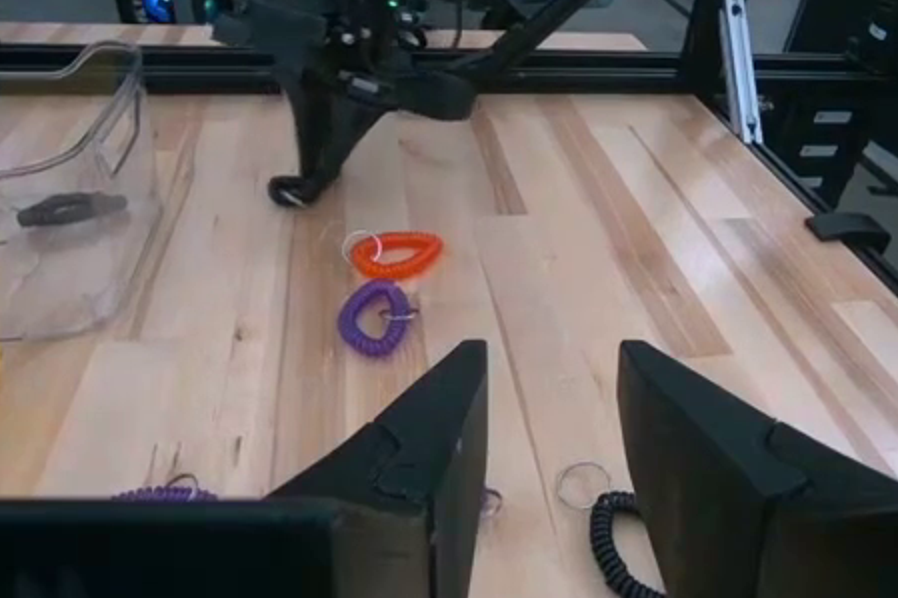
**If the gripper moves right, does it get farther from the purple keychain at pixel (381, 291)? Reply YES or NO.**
YES

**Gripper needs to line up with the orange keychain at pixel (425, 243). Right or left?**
left

